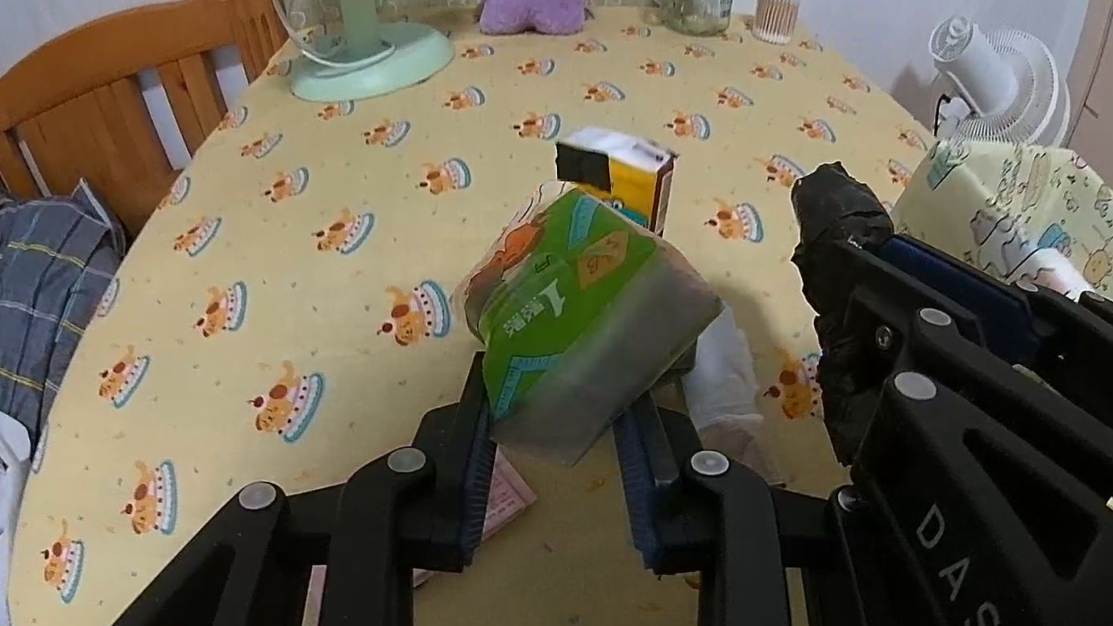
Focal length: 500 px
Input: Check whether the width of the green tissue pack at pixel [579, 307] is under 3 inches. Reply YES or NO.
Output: YES
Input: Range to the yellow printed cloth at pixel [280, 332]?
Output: 8.7 inches
